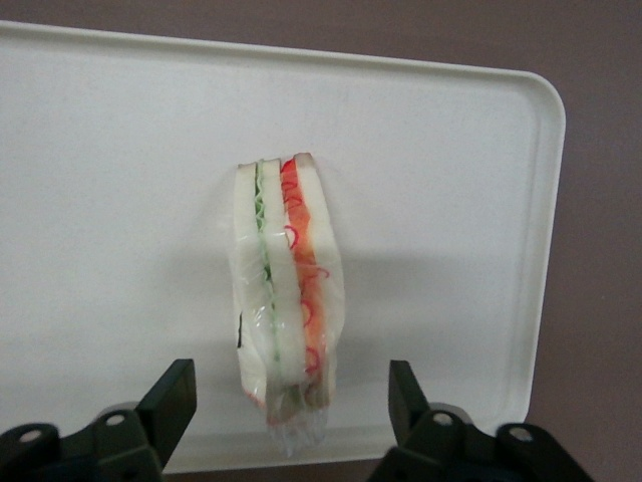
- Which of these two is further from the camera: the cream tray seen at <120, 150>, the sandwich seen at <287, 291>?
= cream tray
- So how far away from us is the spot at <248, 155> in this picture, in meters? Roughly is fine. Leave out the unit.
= 0.24
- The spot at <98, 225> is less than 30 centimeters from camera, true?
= Yep.
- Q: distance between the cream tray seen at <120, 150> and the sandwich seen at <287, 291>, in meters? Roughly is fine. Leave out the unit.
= 0.14
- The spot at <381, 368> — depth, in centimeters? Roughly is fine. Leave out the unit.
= 27
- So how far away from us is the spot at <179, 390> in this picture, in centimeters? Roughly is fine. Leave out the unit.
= 14
